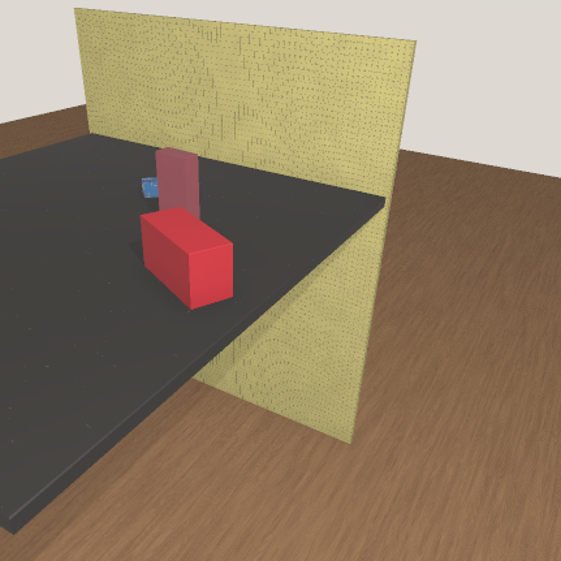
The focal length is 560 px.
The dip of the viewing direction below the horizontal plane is 29°.
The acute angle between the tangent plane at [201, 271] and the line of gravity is 0°.
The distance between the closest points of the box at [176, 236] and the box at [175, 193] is 5.2 in.
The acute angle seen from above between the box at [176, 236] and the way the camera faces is 37°.
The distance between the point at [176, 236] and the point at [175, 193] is 11.7 in.
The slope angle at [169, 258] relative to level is 90°.
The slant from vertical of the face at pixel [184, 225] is 90°.
